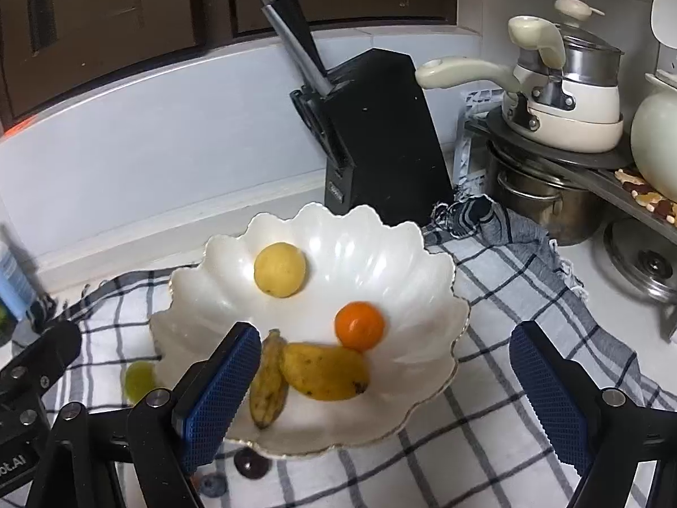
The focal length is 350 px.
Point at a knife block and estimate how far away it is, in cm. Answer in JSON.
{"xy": [374, 131], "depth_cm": 36.2}
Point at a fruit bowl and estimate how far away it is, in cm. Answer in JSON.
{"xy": [359, 259], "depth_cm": 38.7}
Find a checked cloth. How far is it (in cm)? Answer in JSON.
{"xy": [469, 488], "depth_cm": 20.9}
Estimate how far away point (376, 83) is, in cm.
33.8
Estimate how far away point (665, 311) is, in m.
0.33
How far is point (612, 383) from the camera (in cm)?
25.9
